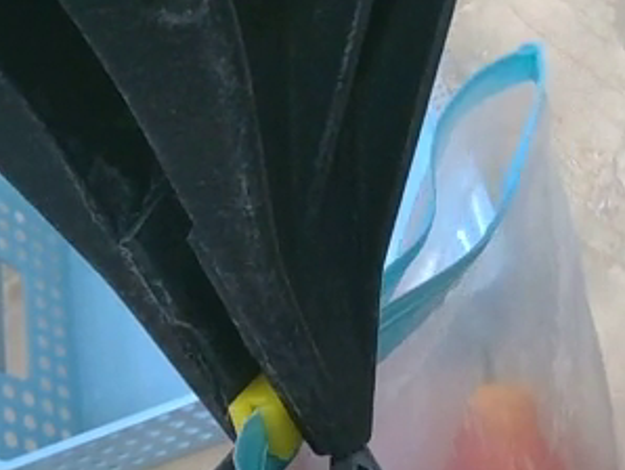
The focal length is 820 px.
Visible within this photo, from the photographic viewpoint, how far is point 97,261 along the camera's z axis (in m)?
0.106

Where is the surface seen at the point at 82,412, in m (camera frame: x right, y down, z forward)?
(-0.144, 0.112, 0.511)

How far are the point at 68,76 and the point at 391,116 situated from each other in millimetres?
50

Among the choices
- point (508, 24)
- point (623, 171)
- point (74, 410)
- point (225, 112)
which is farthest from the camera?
point (508, 24)

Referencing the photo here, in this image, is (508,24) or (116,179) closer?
(116,179)

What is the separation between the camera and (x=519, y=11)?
548mm

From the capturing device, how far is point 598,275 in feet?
1.440

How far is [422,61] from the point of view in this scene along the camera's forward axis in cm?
12.6

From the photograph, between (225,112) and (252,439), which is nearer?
(225,112)

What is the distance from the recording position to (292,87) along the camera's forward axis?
0.109m

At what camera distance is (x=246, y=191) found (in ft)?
0.298

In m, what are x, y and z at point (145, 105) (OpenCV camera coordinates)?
(-0.017, -0.013, 0.086)

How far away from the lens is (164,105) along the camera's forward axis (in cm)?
8.6

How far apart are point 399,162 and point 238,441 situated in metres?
0.048

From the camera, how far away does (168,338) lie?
4.44 inches

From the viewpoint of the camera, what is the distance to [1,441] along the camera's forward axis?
1.424 feet

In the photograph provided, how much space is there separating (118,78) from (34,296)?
483mm

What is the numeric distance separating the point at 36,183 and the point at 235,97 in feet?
0.102

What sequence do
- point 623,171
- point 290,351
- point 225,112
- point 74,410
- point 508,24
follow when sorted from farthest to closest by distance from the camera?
point 508,24, point 74,410, point 623,171, point 290,351, point 225,112

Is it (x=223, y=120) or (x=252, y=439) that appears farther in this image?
(x=252, y=439)

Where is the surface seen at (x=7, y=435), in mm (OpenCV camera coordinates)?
(-166, 109, 440)

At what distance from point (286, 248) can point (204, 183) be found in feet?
0.052
